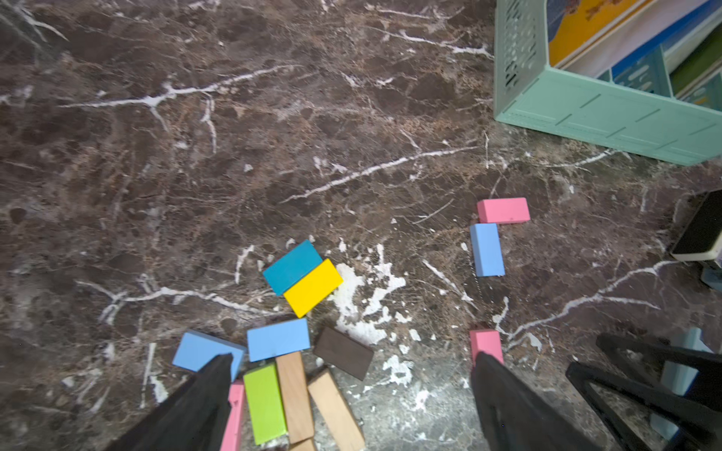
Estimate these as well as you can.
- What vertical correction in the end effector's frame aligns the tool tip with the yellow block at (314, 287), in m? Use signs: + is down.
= +0.094
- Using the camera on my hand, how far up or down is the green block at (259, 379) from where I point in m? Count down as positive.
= +0.154
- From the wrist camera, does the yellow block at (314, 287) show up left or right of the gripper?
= left
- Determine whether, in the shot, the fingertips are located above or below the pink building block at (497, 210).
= Below.
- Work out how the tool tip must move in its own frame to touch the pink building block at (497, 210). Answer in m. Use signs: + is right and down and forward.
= +0.185, +0.043, +0.234
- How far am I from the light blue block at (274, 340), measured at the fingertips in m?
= 0.193
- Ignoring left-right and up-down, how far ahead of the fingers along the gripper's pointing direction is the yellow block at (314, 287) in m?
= 0.155
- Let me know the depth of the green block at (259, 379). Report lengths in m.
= 0.250
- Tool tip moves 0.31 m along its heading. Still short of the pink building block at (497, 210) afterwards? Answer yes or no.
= No.
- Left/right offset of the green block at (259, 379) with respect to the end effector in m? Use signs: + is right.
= -0.093
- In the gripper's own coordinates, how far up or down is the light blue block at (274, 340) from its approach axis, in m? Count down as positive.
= +0.129
